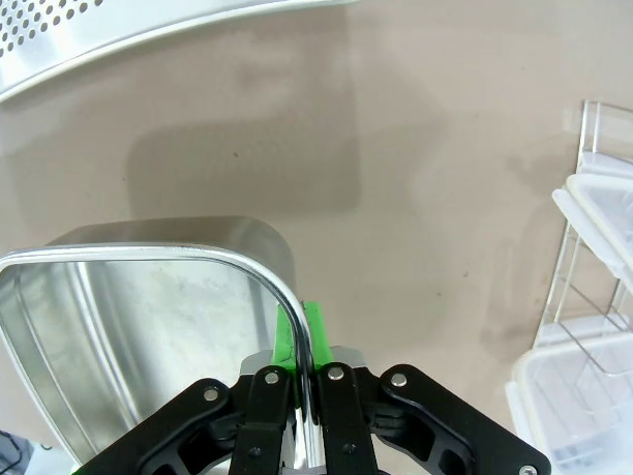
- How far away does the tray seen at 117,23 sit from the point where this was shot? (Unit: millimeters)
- About 206 mm.
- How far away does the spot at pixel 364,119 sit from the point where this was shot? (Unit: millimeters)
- About 238 mm.
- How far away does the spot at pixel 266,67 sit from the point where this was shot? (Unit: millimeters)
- About 224 mm.
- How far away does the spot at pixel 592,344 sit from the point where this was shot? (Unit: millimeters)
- About 275 mm.
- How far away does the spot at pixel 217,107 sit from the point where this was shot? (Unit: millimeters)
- About 234 mm.
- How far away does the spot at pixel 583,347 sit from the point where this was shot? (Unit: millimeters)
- About 274 mm.
